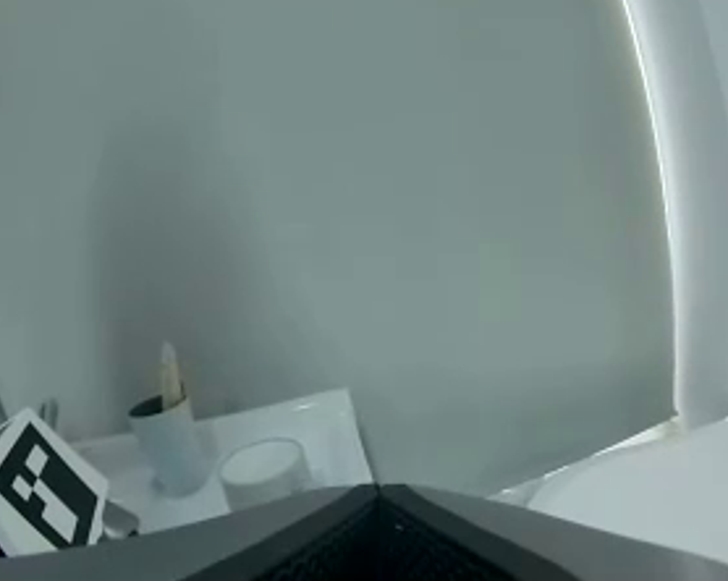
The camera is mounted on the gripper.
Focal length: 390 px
**Question:** please estimate depth for point (x=580, y=202)
**Answer:** 71.6 centimetres

**Question:** I'm wondering how far point (x=436, y=11) is from point (x=168, y=255).
**Answer:** 65.2 centimetres

**Question:** Say the depth of point (x=168, y=255).
**Answer:** 64.3 centimetres

**Question:** Give the 3D distance separating point (x=221, y=412) and point (x=32, y=320).
**Answer:** 39.8 centimetres

**Question:** Could you estimate how far point (x=281, y=215) is from the camera?
**Answer:** 65.7 centimetres

